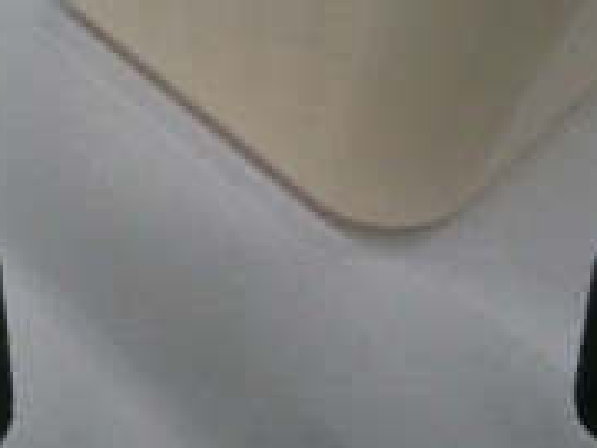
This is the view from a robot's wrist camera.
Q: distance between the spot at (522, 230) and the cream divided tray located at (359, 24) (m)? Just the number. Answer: 0.078
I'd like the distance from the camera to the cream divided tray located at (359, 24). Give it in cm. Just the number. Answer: 11.6
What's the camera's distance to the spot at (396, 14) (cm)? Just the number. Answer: 11.2
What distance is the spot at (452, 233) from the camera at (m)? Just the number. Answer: 0.169
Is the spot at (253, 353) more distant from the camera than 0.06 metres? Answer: yes
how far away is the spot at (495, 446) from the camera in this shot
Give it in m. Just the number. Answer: 0.140
